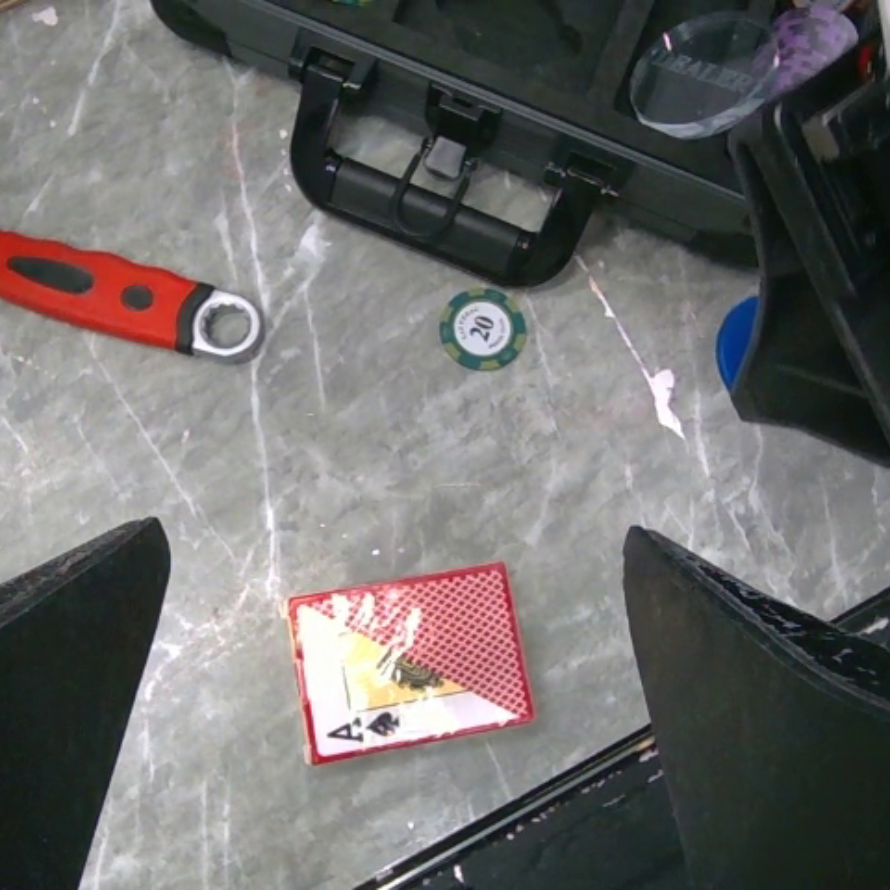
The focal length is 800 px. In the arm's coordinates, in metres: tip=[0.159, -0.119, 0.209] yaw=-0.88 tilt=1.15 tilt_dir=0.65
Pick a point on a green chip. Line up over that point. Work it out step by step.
Green chip: at (483, 334)
Spot straight below the gripper: (371, 607)
Gap right in the image ≈ 0.049 m
Gap up in the image ≈ 0.125 m
Image right, in the arm's axes = (cos(yaw), sin(yaw)) = (cos(-0.88), sin(-0.88)) = (0.637, -0.771)
Image up, in the arm's axes = (-sin(yaw), cos(yaw)) = (0.771, 0.637)
Move = gap right × image right + gap up × image up = 0.049 × (0.637, -0.771) + 0.125 × (0.771, 0.637) = (0.128, 0.042) m
Goal = tip + move = (0.159, -0.119) + (0.128, 0.042) = (0.287, -0.077) m
Length of the move = √(0.128² + 0.042²) = 0.135 m
Already lined up (within 0.02 m)? 0.135 ≥ 0.02, so no
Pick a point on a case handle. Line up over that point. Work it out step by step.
Case handle: at (505, 254)
Spot straight below the gripper: (371, 607)
Gap right in the image ≈ 0.057 m
Gap up in the image ≈ 0.157 m
Image right, in the arm's axes = (cos(yaw), sin(yaw)) = (cos(-0.88), sin(-0.88)) = (0.637, -0.771)
Image up, in the arm's axes = (-sin(yaw), cos(yaw)) = (0.771, 0.637)
Move = gap right × image right + gap up × image up = 0.057 × (0.637, -0.771) + 0.157 × (0.771, 0.637) = (0.157, 0.056) m
Goal = tip + move = (0.159, -0.119) + (0.157, 0.056) = (0.316, -0.063) m
Length of the move = √(0.157² + 0.056²) = 0.167 m
Already lined up (within 0.02 m)? 0.167 ≥ 0.02, so no
